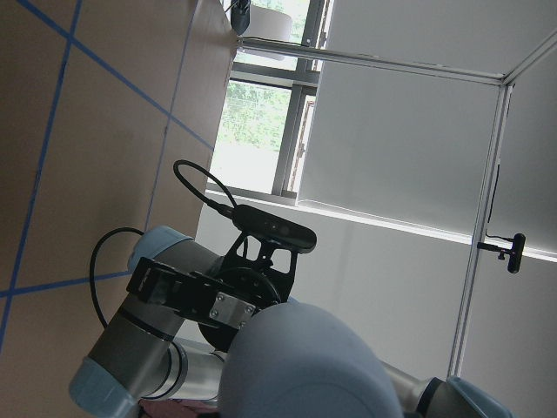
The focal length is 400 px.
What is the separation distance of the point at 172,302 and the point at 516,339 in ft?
8.330

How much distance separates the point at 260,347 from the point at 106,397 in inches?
10.86

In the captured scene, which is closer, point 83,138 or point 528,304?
point 83,138

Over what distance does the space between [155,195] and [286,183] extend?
1.829m

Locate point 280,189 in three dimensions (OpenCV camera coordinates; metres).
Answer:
(0.015, -0.148, 2.797)

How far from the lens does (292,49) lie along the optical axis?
136.9 cm

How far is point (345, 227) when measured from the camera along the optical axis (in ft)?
8.162

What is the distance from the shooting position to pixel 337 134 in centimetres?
254.9

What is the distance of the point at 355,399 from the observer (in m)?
0.239

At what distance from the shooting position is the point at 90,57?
667 mm

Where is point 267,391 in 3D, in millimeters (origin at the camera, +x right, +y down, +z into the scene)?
(-6, 107, 240)

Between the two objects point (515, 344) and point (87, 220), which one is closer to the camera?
point (87, 220)

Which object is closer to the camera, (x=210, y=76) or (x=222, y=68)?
(x=210, y=76)

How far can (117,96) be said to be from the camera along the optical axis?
0.764 metres

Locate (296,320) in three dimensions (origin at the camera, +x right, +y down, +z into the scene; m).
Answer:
(0.013, 0.077, 0.285)

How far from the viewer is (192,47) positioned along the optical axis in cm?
104.9

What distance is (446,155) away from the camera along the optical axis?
244.3cm

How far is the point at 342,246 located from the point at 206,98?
4.962 ft

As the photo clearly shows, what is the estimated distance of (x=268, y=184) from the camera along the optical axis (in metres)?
2.838

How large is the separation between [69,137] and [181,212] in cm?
56.3

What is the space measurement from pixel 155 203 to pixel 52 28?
50.6 cm

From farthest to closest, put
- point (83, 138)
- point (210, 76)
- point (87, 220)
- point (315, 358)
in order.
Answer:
1. point (210, 76)
2. point (87, 220)
3. point (83, 138)
4. point (315, 358)

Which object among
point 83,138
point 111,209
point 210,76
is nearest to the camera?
point 83,138
